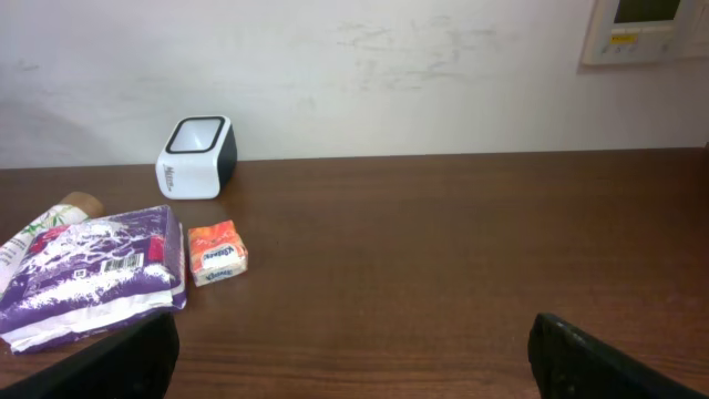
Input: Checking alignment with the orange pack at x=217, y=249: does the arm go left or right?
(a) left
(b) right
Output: (a)
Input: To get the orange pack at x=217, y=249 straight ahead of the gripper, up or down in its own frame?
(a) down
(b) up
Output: (a)
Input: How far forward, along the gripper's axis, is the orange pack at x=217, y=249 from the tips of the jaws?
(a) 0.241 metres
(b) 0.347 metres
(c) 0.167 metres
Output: (a)
